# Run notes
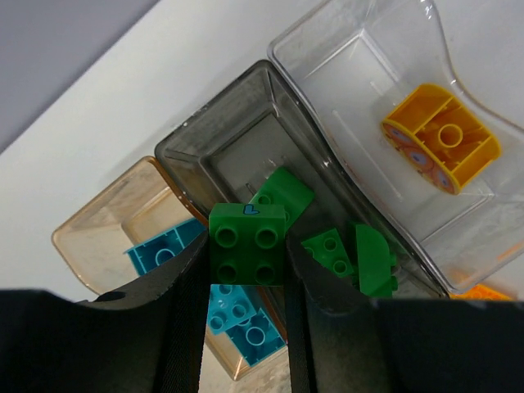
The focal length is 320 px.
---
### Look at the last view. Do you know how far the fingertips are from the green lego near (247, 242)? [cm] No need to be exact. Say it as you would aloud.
two centimetres

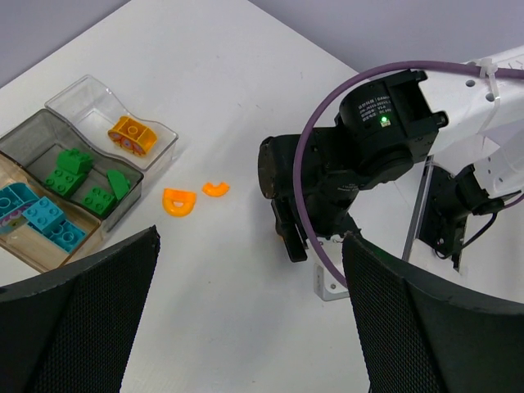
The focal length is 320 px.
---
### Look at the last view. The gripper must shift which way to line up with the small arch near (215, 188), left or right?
left

